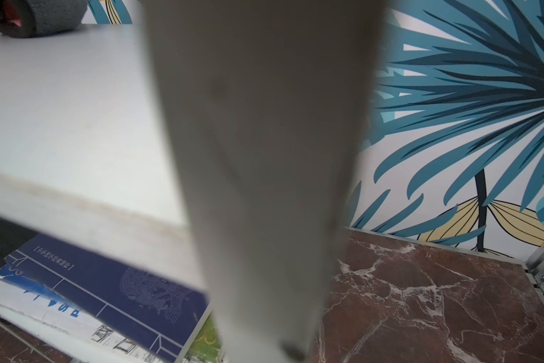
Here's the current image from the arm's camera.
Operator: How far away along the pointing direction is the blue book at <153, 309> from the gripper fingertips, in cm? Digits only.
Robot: 6
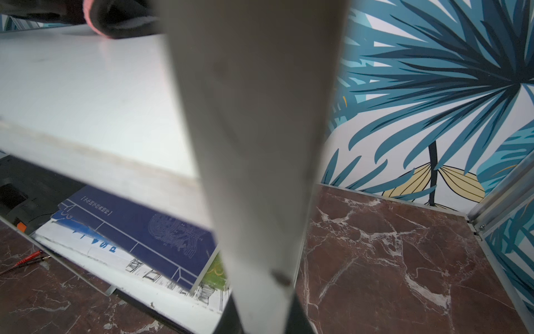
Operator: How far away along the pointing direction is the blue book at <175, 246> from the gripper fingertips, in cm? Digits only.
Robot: 6
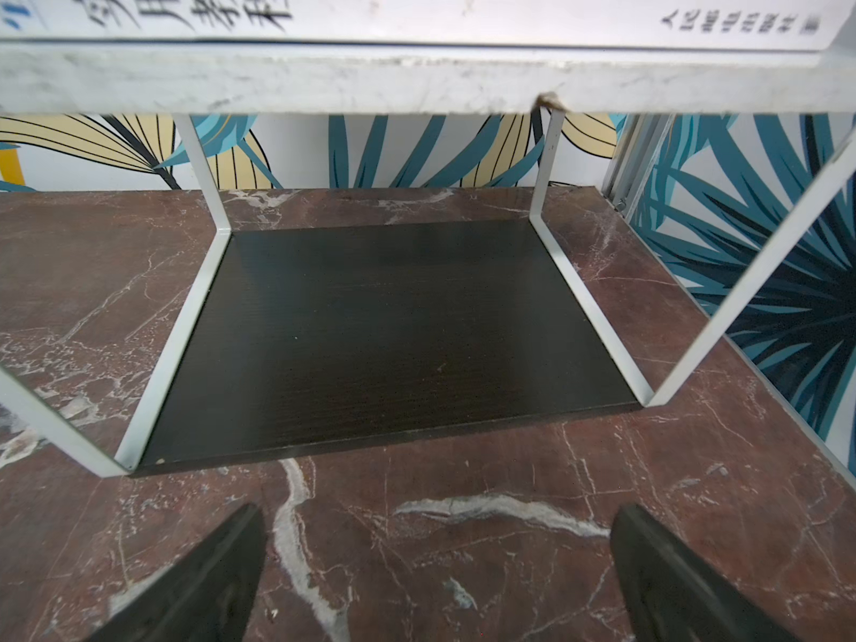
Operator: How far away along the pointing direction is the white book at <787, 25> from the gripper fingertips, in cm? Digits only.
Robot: 6
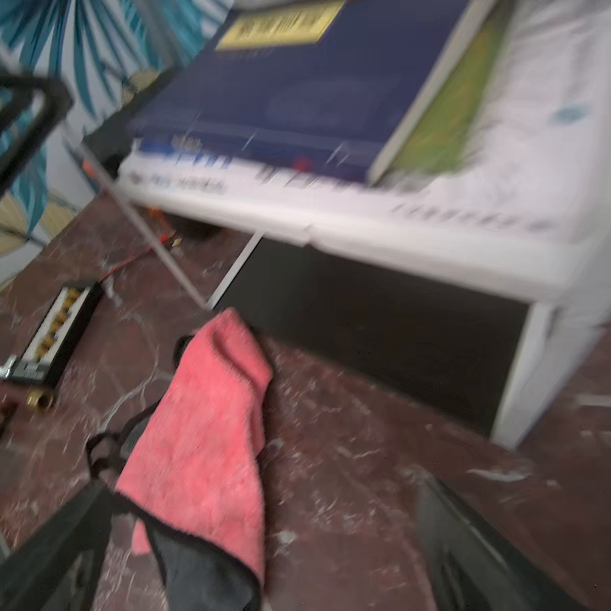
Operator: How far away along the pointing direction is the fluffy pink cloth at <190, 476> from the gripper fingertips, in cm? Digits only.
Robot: 13
